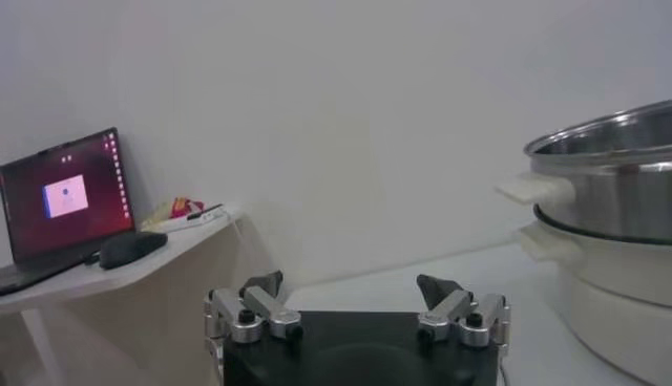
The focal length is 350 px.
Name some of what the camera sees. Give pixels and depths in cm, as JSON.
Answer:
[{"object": "steamer", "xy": [620, 209], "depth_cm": 27.2}, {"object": "laptop", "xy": [62, 205], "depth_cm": 77.2}]

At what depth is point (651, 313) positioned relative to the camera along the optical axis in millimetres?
280

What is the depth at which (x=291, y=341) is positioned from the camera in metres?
0.147

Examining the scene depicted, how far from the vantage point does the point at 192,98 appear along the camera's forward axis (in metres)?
0.711

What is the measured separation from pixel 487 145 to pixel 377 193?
0.226 meters

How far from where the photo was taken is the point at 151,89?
722mm

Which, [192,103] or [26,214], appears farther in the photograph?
[26,214]

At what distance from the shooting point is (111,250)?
1.509ft

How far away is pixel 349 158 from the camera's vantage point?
68.9cm

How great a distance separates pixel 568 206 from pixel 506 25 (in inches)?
16.65

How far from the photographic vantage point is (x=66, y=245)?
2.543ft

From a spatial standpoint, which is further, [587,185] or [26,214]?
[26,214]

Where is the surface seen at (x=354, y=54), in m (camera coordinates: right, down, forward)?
(0.031, -0.262, 0.644)

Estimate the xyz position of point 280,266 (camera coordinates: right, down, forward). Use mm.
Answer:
(-125, 160, 763)

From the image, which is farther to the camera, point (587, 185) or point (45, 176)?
point (45, 176)

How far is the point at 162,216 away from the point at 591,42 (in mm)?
852

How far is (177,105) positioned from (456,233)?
0.630 m

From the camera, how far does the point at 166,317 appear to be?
0.839 m
